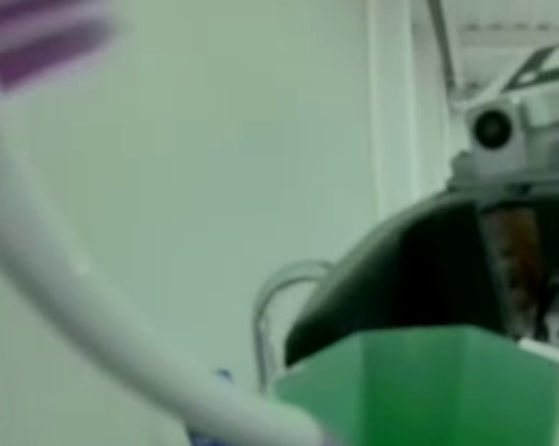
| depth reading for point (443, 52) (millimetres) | 2907 |
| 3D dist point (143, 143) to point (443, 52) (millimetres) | 3404 |
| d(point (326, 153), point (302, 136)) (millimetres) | 155 |
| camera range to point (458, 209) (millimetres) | 117 |
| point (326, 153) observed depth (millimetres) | 1066 |
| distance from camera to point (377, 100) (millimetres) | 1518 |
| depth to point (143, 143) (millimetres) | 511 |
